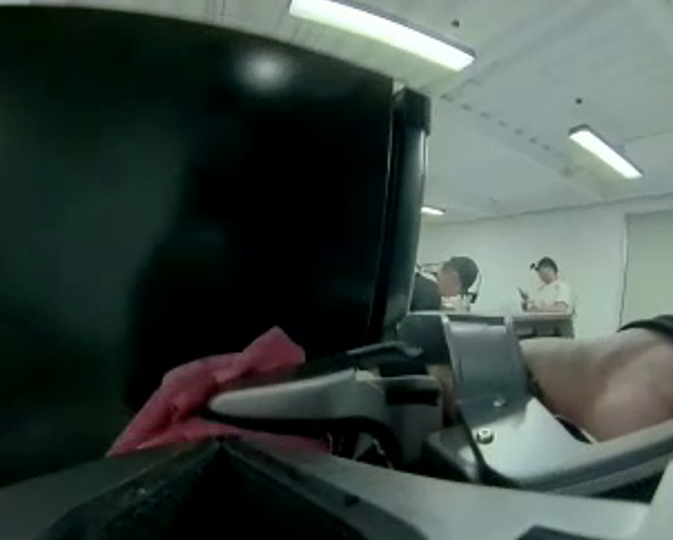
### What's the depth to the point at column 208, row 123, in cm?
That's 17.7 cm.

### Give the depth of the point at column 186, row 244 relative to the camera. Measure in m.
Estimated at 0.176 m.

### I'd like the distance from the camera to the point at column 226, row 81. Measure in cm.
I'd say 18.0 cm.

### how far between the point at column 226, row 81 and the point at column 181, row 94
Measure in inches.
Roughly 1.1 in in a straight line.

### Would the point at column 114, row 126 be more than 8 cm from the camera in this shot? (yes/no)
Yes

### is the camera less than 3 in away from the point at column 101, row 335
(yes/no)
No

